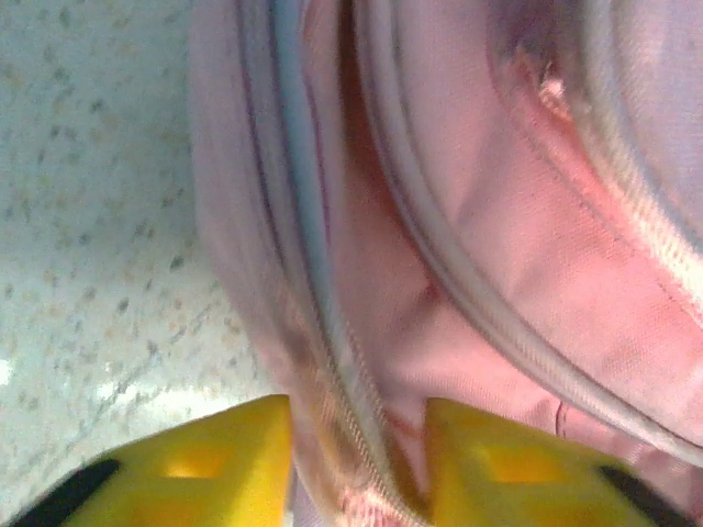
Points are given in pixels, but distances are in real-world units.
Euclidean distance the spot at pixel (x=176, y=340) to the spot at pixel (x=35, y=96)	7.2 cm
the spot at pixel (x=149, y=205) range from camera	11.6 cm
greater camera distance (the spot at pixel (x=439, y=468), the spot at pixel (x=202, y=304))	the spot at pixel (x=202, y=304)
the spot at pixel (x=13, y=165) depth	10.2 cm
